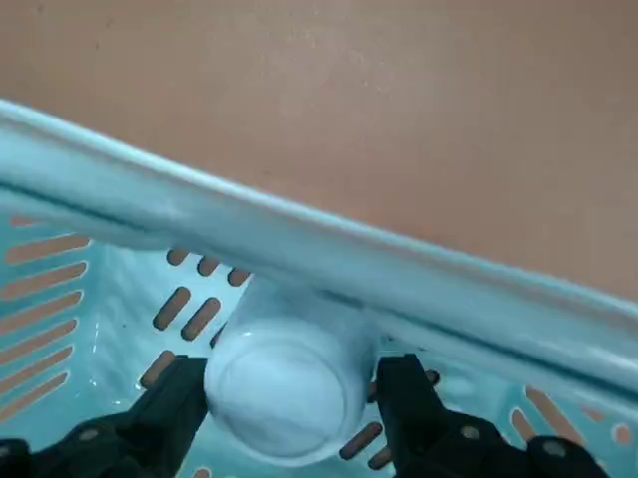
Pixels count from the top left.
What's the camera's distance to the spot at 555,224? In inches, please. Approx. 7.5 in
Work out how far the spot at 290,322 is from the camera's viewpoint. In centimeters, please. Approx. 11.4 cm
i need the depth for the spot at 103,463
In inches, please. Approx. 3.3 in
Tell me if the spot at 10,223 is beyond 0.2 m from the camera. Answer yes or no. No
